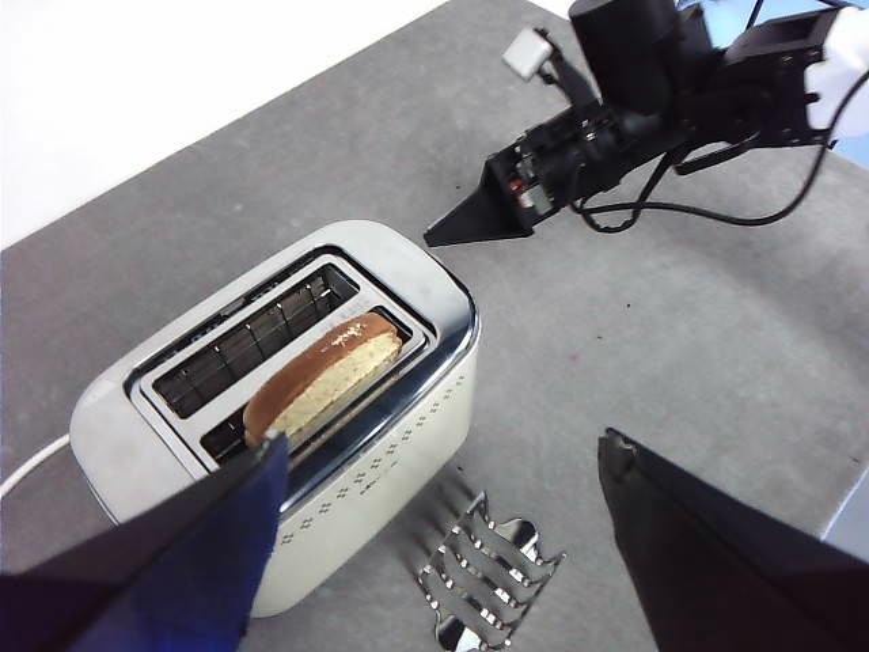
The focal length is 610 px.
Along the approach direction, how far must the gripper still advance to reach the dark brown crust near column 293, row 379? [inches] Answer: About 7 in.
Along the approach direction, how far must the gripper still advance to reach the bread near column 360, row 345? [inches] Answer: About 8 in.
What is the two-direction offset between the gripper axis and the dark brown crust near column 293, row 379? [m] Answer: Go 0.08 m to the left and 0.07 m down.
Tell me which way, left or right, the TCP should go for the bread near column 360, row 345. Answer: Left!
